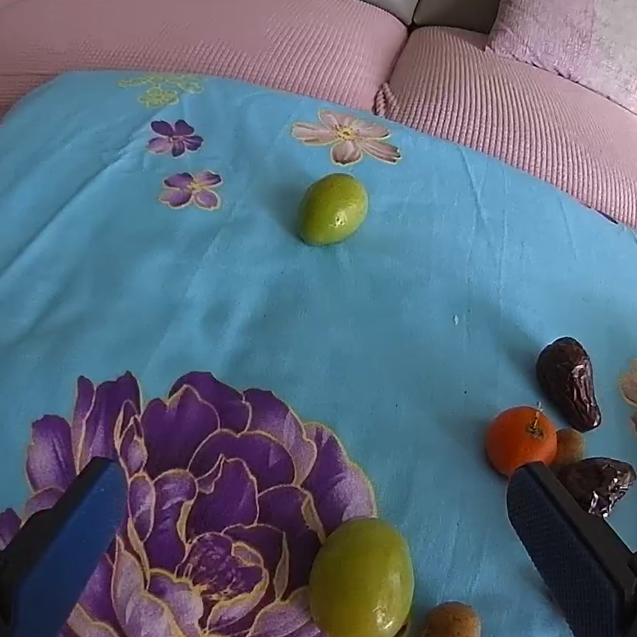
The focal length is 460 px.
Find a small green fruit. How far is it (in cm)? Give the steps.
Pixel: (336, 202)
Edge pixels: (300, 209), (367, 209)
Span in the image = 367 - 300 = 67 px
True span ≈ 4.1 cm
Depth = focal length · true span / span in the image = 460 · 4.1 / 67 = 28.1 cm
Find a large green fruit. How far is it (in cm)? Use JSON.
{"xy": [362, 577], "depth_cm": 14.2}
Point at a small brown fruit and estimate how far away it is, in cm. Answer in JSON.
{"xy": [448, 635], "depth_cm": 14.0}
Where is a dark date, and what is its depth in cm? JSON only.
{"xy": [565, 368], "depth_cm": 22.3}
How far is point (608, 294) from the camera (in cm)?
30.0
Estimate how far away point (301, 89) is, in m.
0.435
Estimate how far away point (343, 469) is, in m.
0.192
